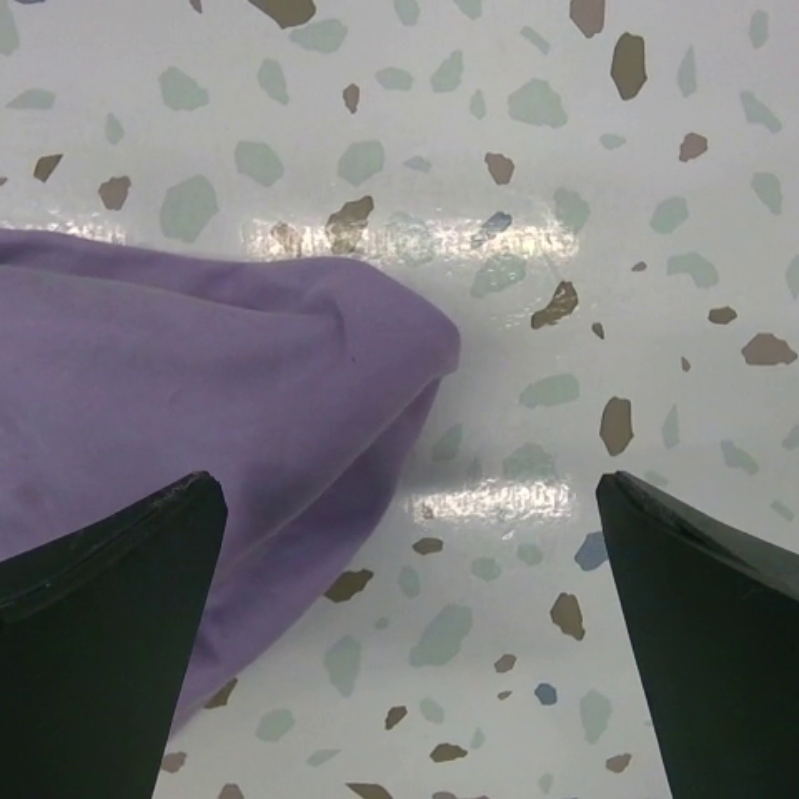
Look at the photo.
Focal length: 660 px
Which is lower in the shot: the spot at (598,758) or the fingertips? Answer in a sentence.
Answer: The spot at (598,758) is lower in the shot.
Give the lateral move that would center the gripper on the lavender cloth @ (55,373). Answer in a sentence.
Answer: Relative to the jaws, the side-to-side position of the lavender cloth @ (55,373) is 9.1 centimetres to the left.
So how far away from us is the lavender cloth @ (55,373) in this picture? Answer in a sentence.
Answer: Relative to the camera, the lavender cloth @ (55,373) sits at a depth of 16.7 centimetres.
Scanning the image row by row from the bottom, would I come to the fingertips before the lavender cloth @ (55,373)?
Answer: Yes.
